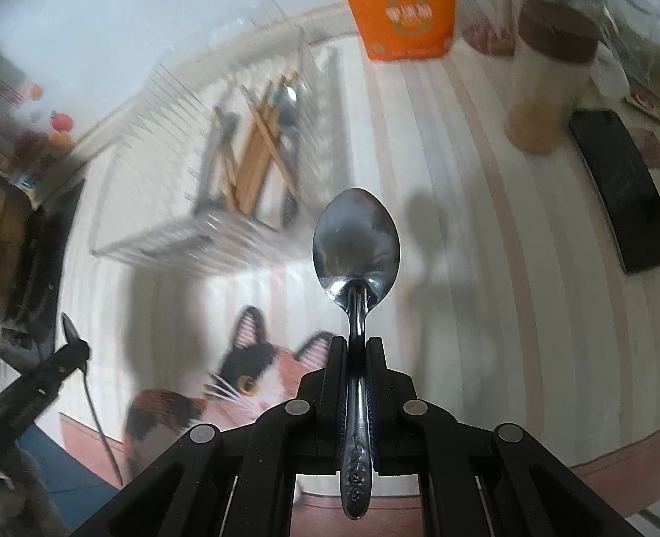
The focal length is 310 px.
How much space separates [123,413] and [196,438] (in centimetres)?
31.4

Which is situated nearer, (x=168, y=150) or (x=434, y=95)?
(x=434, y=95)

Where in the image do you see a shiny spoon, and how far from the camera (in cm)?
[355, 238], 12.1 cm

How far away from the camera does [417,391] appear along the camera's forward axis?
19.0 centimetres

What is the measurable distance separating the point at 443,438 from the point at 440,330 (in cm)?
14.3

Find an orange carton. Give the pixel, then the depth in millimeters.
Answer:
[399, 11], 215 millimeters

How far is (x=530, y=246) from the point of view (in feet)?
0.62

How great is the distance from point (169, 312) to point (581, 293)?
14.19 inches

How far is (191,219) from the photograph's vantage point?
5.97 inches

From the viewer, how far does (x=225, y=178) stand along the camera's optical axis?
295 millimetres

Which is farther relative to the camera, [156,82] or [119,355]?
[119,355]

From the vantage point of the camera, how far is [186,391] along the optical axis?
0.810ft

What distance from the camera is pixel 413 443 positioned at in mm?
67

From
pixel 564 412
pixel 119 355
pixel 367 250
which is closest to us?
pixel 367 250

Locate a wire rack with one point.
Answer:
(197,233)

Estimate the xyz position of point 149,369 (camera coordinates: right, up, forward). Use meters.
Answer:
(-0.188, -0.103, 0.268)

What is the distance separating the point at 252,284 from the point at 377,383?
0.614 feet

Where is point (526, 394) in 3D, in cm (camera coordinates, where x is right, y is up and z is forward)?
(13.0, -8.6, 16.5)

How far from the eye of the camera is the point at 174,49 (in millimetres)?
311

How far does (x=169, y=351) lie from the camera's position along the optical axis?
10.41 inches
